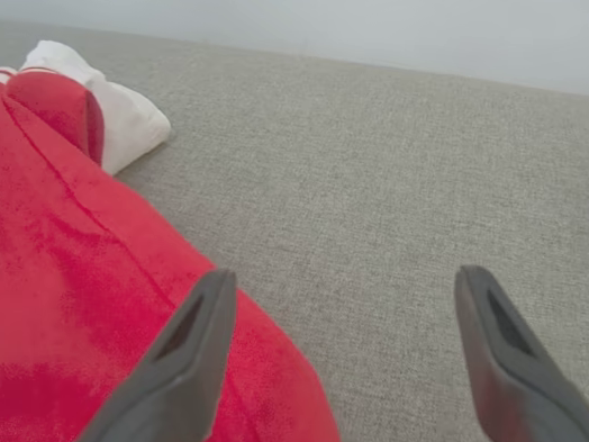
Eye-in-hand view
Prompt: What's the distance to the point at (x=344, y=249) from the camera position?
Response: 23.4 cm

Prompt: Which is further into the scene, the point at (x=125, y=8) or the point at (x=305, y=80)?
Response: the point at (x=125, y=8)

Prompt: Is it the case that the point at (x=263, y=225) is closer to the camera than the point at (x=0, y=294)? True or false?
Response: false

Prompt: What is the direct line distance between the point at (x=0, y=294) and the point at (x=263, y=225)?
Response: 10.2 cm

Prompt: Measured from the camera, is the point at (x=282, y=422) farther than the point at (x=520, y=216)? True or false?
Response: false

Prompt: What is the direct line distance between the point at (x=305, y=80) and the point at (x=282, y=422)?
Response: 25.7 cm

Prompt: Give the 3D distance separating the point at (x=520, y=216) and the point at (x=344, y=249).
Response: 8.6 cm

